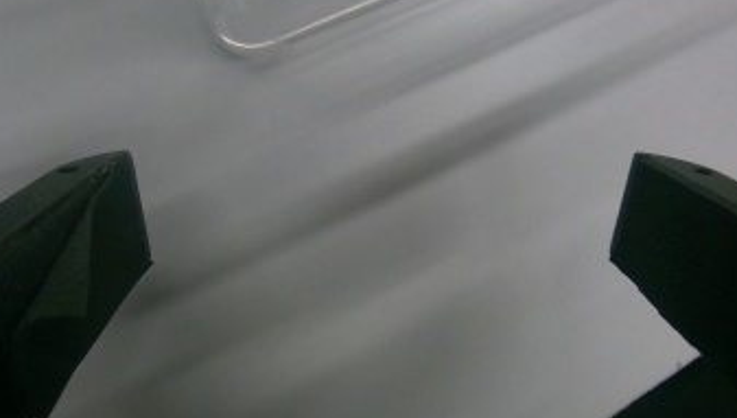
From the viewpoint of this photo, the spot at (589, 149) is 5.1 inches away.
The spot at (195, 412) appears at a camera distance of 4.1 inches.
Measured from the camera, the farther of the spot at (698, 318) and the spot at (410, 357) is the spot at (410, 357).
The camera's distance to the spot at (383, 68) comes out to 4.5 inches.
In camera coordinates, the spot at (523, 141) has a depth of 4.9 inches.
Relative to the camera, the spot at (256, 285) sits at a depth of 4.2 inches.
